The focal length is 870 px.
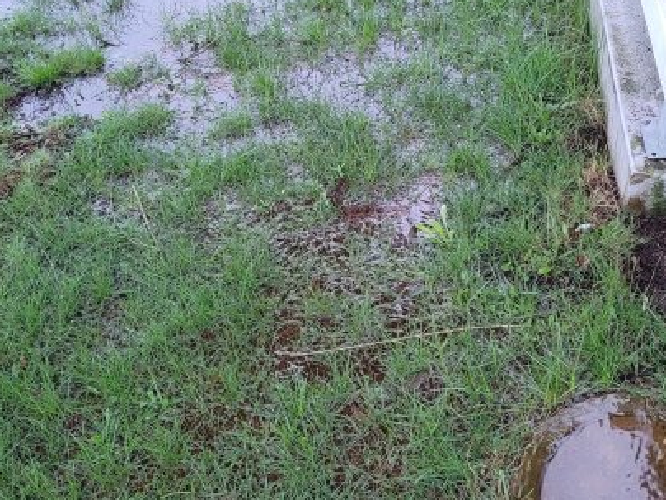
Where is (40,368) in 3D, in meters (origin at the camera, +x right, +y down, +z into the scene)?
(-0.87, 0.35, 2.64)

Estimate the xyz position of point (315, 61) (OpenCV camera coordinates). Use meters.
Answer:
(-0.07, -0.80, 3.72)

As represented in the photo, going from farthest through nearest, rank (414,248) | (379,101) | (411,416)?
(379,101) > (414,248) > (411,416)

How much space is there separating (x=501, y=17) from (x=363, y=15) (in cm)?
62

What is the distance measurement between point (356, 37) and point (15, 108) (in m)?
1.47

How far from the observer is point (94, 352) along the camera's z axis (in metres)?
2.70

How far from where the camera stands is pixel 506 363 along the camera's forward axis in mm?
2520

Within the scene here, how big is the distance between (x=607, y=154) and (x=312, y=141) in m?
1.08

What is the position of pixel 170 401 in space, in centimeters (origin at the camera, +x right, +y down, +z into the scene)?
(-46, 43, 253)

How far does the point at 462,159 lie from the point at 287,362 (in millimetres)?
1031

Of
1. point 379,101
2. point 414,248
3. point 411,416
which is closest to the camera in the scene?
point 411,416

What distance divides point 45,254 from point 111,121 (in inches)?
27.0

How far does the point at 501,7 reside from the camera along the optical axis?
382 cm

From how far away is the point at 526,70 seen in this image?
340cm

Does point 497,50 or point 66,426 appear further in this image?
point 497,50

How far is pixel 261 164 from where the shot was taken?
10.6 feet

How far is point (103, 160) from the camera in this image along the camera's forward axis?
3303mm

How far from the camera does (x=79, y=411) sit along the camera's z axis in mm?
2542

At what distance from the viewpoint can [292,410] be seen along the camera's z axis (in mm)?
2479

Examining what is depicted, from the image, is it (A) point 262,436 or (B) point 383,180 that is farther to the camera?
(B) point 383,180

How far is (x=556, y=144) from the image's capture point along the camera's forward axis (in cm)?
314

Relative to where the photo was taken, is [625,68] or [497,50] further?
[497,50]

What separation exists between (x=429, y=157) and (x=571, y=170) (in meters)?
0.51
